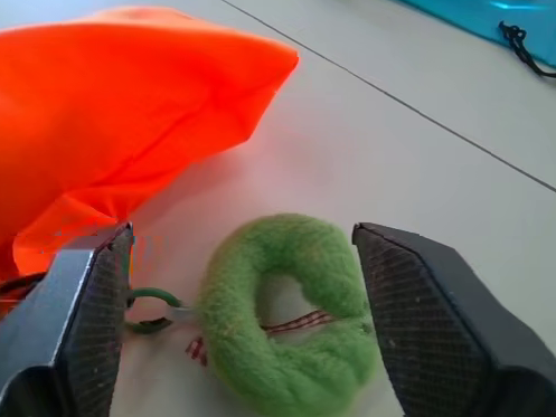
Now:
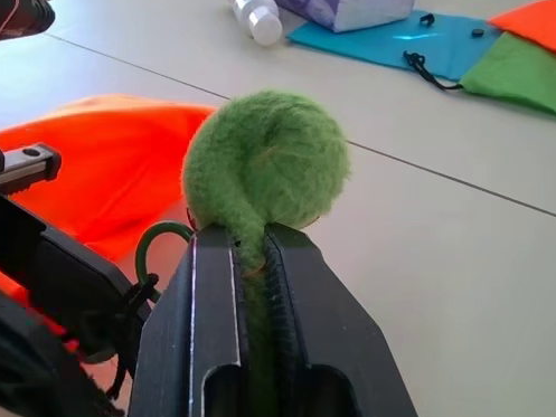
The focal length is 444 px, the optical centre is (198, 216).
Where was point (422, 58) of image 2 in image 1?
[522, 34]
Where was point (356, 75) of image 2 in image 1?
[441, 39]
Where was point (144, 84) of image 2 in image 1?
[199, 3]
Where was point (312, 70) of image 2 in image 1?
[392, 24]
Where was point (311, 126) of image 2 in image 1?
moved
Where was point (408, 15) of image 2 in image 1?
out of view
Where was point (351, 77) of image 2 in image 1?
[436, 41]
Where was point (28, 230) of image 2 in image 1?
moved
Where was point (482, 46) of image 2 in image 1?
out of view
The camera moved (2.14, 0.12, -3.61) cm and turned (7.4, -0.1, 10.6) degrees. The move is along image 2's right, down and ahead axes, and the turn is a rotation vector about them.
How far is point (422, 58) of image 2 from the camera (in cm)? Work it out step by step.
Match in image 1: (522, 34)
Lens distortion: too large to triangulate
Estimated depth ≈ 36.5 cm
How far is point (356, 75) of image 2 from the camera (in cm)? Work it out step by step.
Match in image 1: (441, 39)
Lens distortion: small
With the camera's turn undone = (441, 39) rotated by (-7.4, 0.1, -10.6) degrees = (401, 63)
Shift in x = 401 - 356 = 45 px
Pixels from centre = 401 - 198 = 203 px
Depth = (focal length · move right - pixels from centre · move ahead) / shift = (444 · 2.14 - 203 · (-3.61)) / 45 = (950.16 - (-732.83)) / 45 = 1682.99 / 45 = 37.4 cm
